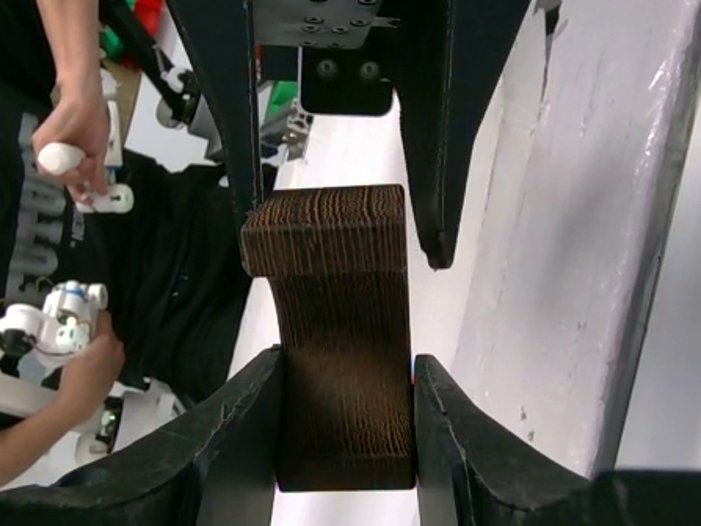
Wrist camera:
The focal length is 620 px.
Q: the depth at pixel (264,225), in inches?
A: 4.8 in.
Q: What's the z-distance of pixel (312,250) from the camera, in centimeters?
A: 12.2 cm.
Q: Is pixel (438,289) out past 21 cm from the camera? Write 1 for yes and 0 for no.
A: 1
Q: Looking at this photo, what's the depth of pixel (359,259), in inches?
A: 4.9 in.
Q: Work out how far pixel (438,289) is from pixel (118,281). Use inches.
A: 28.1 in.
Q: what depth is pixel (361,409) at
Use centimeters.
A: 13.2 cm.
